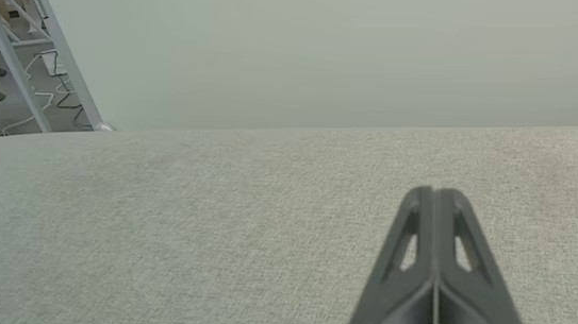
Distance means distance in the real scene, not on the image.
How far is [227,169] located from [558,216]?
264mm

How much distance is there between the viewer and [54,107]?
76.62 inches

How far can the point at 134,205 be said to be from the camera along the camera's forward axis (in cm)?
42.5

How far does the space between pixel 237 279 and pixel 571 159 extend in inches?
9.79

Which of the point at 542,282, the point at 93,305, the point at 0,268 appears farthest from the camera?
the point at 0,268

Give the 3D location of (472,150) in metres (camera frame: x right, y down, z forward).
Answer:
(0.144, -0.009, 0.400)

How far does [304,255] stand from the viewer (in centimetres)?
32.3

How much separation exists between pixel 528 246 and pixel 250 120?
22.82 inches

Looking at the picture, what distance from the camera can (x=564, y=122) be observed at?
59.9 centimetres

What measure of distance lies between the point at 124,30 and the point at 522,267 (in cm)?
71.7

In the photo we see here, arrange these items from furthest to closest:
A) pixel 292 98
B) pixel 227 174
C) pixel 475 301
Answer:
pixel 292 98 → pixel 227 174 → pixel 475 301

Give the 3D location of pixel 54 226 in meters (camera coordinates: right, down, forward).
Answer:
(-0.166, 0.047, 0.427)

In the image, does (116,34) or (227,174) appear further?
(116,34)

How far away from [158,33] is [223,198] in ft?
1.559

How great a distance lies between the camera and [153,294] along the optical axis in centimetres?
32.7

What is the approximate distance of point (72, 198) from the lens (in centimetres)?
46.2

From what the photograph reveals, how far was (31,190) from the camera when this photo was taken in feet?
1.615

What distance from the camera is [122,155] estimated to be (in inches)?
20.69

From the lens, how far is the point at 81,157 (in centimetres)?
54.1

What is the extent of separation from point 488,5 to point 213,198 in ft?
1.258

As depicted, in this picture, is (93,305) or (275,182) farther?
(275,182)

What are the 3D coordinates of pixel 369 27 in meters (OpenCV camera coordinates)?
(0.099, -0.170, 0.652)

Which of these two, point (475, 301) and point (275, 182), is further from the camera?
point (275, 182)
